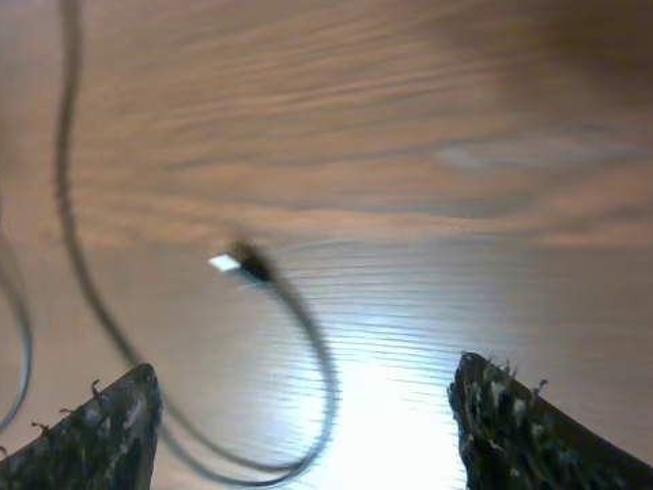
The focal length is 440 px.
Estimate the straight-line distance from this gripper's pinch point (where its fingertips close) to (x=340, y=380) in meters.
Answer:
0.174

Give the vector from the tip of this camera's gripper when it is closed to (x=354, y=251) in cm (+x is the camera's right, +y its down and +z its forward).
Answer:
(2.2, -3.1, 15.5)

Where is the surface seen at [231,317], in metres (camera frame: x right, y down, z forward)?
(-0.062, 0.047, 0.283)

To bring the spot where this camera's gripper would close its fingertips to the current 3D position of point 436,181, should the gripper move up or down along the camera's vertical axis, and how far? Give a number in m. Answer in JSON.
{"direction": "up", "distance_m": 0.067}

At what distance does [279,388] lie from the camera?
277 mm

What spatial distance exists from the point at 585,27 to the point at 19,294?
427 millimetres

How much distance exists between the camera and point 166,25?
0.276 meters

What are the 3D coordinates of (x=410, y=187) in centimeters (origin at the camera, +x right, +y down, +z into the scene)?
(4.4, -3.0, 23.6)

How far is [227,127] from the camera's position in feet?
0.881

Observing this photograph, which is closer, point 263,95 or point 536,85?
point 536,85

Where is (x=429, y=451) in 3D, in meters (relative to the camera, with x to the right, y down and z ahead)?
(0.056, 0.114, 0.248)

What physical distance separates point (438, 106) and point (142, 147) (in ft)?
0.638

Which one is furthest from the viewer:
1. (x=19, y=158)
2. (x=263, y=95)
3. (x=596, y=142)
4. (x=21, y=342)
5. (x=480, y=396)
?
(x=21, y=342)

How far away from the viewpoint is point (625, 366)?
0.212 meters

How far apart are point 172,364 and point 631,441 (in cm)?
26.6

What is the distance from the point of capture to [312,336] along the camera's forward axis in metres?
0.265

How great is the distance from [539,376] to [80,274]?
1.029 feet

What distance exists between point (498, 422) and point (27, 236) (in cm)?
38.4

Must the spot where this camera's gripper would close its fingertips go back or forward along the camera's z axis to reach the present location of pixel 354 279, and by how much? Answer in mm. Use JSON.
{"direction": "forward", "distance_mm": 157}

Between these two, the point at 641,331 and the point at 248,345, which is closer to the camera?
the point at 641,331

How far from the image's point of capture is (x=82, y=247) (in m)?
0.323

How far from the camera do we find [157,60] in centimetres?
28.1

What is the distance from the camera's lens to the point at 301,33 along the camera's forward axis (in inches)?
9.70

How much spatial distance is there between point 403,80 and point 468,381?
0.182 metres

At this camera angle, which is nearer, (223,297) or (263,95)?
(263,95)

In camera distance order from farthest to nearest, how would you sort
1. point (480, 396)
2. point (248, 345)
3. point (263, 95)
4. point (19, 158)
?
1. point (19, 158)
2. point (248, 345)
3. point (263, 95)
4. point (480, 396)

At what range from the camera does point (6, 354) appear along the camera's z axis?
37.0 centimetres
